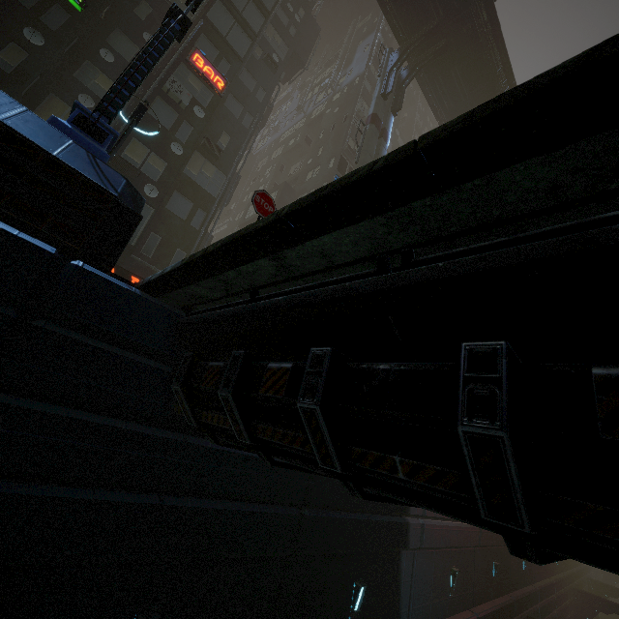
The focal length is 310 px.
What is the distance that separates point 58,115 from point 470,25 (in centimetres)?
2544

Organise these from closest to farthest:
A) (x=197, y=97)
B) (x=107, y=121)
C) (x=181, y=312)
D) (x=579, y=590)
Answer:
(x=181, y=312) < (x=107, y=121) < (x=197, y=97) < (x=579, y=590)

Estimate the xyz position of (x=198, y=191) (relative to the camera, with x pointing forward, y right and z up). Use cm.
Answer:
(1842, -659, 699)

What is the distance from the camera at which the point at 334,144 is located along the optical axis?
92.3ft

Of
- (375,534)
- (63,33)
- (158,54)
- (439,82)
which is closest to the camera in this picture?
(158,54)

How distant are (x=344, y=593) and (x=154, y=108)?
20.9 meters

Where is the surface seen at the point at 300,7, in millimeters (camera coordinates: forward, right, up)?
(27672, -822, 27023)

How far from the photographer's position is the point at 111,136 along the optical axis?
6.04 metres

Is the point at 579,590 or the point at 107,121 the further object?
the point at 579,590

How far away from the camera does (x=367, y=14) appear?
39500 mm

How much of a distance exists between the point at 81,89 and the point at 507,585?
3292cm

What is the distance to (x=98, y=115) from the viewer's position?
20.0 ft

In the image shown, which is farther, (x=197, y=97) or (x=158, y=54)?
(x=197, y=97)

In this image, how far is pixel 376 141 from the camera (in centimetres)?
2028

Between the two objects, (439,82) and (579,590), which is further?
(579,590)

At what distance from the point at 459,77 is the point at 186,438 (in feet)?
99.5

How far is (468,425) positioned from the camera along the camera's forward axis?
173 centimetres

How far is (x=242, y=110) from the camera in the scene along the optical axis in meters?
21.6

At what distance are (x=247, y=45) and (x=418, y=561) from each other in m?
29.1

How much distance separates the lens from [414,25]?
21.6m

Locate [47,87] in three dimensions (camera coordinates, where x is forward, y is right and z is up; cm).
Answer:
(1372, -1160, 984)

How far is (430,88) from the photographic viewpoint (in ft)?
81.3

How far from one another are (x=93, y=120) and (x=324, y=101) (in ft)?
118
